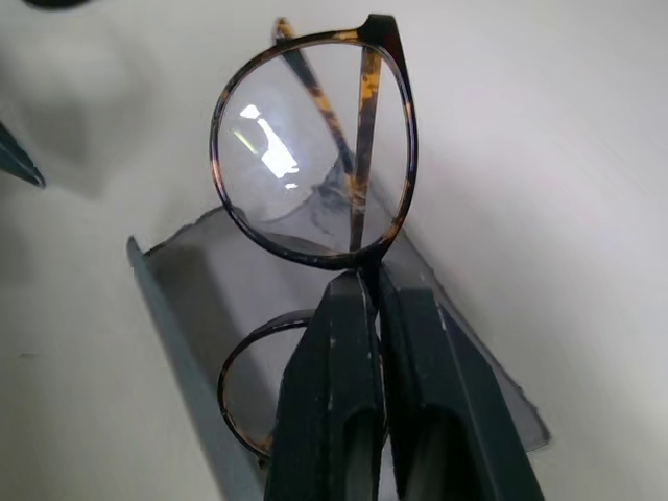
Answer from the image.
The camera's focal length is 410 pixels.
What's the camera's distance to the spot at pixel (x=96, y=330) (mm)?
Approx. 191mm
how far away is the spot at pixel (x=493, y=211) from the camera in this shot
Measure in mm.
Approx. 225mm
Estimate the distance between the camera and the spot at pixel (x=81, y=180). Measure in mm.
Approx. 226mm
Report the point-to-point distance between the spot at pixel (x=305, y=355) and the spot at pixel (x=360, y=211). Measure in mm.
Approx. 49mm
